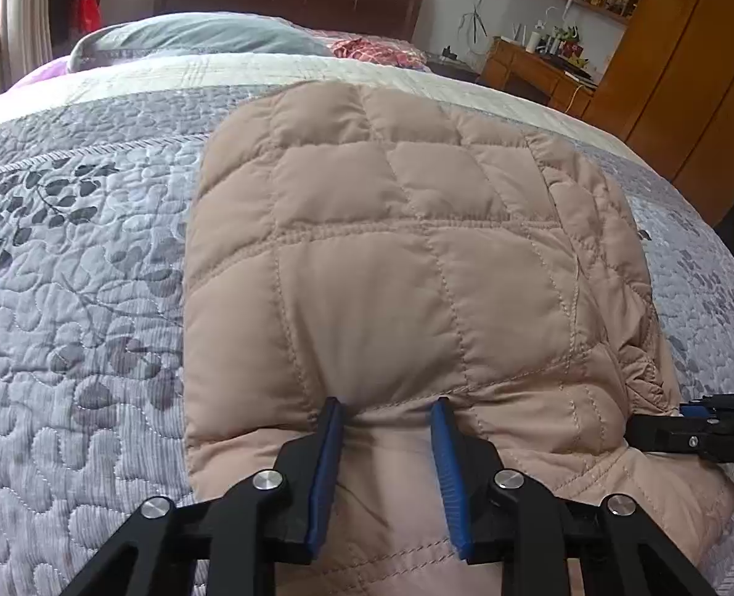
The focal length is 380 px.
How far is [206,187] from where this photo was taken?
15.9 centimetres

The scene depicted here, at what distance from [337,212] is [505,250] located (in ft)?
0.222

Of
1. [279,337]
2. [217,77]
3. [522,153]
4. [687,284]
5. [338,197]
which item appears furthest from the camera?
[217,77]

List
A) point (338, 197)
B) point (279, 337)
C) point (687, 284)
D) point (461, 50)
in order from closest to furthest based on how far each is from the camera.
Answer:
point (279, 337) < point (338, 197) < point (687, 284) < point (461, 50)

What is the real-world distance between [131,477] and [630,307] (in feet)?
0.822

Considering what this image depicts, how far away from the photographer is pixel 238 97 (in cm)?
36.5

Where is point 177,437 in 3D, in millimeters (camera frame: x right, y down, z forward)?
(-80, 58, 137)

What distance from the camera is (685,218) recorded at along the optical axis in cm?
50.6

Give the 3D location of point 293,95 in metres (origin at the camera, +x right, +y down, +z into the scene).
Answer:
(-0.039, -0.105, 0.174)

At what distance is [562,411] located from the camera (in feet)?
0.423

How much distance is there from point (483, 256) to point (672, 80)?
1.974 metres

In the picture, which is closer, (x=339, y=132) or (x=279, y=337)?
(x=279, y=337)

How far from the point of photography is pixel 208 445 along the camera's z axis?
0.111m

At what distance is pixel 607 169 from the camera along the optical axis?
0.498m

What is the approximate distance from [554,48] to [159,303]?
3.182 m

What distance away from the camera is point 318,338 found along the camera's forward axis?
0.404ft

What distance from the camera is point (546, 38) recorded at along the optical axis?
84.51 inches

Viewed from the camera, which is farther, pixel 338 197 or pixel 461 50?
pixel 461 50

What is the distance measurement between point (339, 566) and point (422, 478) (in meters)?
0.041

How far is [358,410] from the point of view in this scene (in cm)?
12.3

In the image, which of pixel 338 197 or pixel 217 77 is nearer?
pixel 338 197

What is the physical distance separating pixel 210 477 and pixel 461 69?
2.819 metres

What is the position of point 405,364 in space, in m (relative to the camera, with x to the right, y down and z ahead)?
(0.013, 0.022, 0.125)
